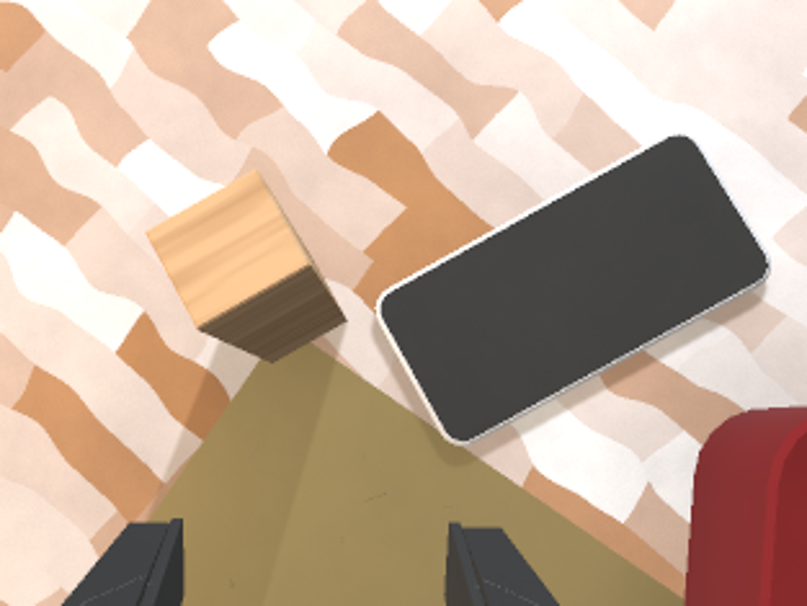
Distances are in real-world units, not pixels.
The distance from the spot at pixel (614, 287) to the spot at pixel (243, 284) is 18 cm.
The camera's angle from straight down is 8 deg.
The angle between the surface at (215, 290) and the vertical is 90 deg.
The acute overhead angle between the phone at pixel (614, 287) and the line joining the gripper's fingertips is 30 deg.
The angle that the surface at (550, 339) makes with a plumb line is 90 deg.
